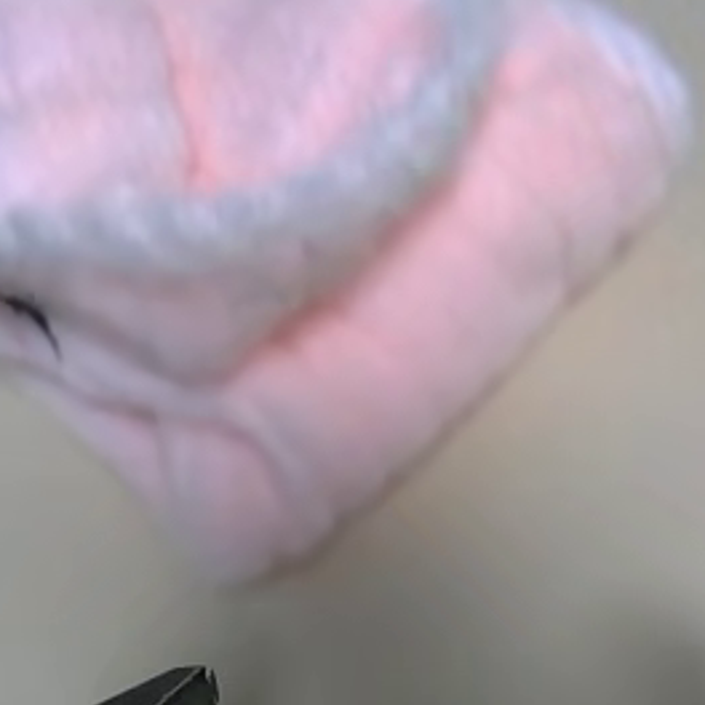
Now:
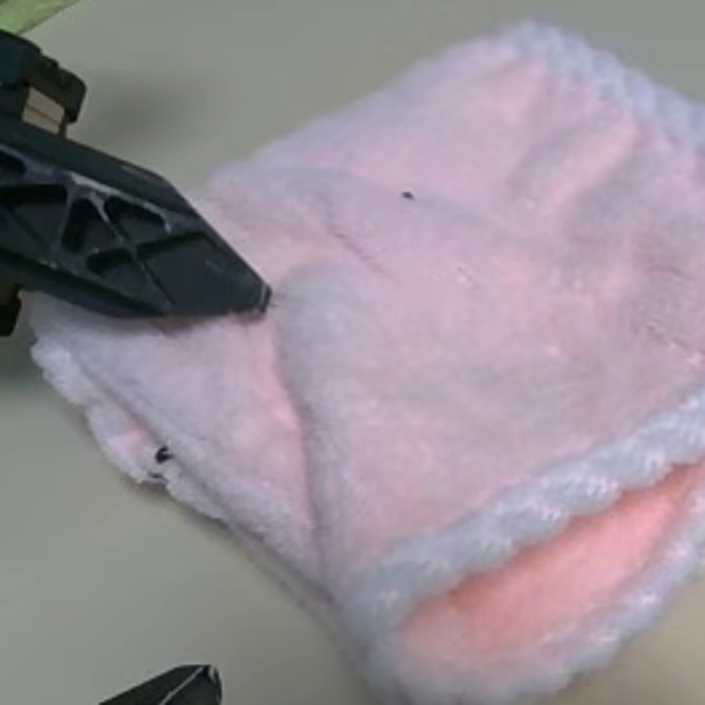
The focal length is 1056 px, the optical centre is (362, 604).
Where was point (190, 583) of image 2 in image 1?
[1, 430]
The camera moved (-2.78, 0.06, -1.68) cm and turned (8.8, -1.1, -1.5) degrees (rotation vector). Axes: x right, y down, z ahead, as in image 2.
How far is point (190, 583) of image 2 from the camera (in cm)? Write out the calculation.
In image 1: (1, 430)
Lens distortion: small
Without the rotation = (1, 430) rotated by (-8.8, 1.1, 1.5) degrees = (31, 585)
Parallax in x = 31 - 190 = -159 px
Pixels from centre = 31 - 362 = -331 px
Depth = (focal length × move right - pixels from centre × move ahead) / parallax = (1056 × (-2.78) - (-331) × (-1.68)) / (-159) = (-2935.68 - 556.08) / (-159) = -3491.76 / (-159) = 22.0 cm
